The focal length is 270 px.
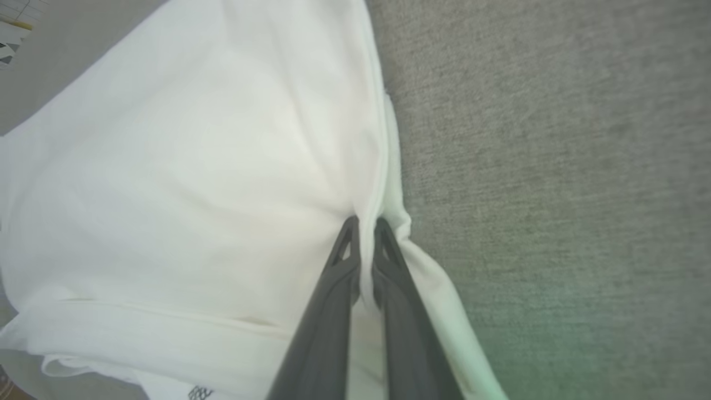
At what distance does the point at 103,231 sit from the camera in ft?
0.52

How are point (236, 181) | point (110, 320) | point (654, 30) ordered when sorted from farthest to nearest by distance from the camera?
1. point (110, 320)
2. point (236, 181)
3. point (654, 30)

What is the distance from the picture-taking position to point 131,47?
0.16m

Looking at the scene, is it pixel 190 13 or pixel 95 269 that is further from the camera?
pixel 95 269

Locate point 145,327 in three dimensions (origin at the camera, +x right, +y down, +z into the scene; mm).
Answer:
(-118, 72, 149)

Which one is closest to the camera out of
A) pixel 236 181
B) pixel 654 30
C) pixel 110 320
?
pixel 654 30

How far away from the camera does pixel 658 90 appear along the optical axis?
0.223 ft

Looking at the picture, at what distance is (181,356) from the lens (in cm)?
13.9

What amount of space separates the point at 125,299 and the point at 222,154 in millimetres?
114

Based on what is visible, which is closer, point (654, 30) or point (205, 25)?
point (654, 30)

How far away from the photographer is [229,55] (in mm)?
134

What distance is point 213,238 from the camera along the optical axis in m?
0.14

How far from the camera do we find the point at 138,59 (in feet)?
0.51

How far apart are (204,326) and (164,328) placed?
27 mm

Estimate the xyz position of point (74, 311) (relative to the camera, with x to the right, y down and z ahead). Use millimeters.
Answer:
(-176, 71, 163)

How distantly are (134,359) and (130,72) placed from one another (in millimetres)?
165

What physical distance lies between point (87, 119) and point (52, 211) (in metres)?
0.07

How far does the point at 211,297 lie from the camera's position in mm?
140

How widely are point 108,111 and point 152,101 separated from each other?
0.04 meters

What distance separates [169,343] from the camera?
0.14 metres

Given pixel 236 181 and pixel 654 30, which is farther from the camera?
pixel 236 181

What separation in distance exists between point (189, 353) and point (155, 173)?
97 mm

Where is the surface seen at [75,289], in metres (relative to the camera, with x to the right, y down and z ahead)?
(-0.182, 0.058, 0.169)
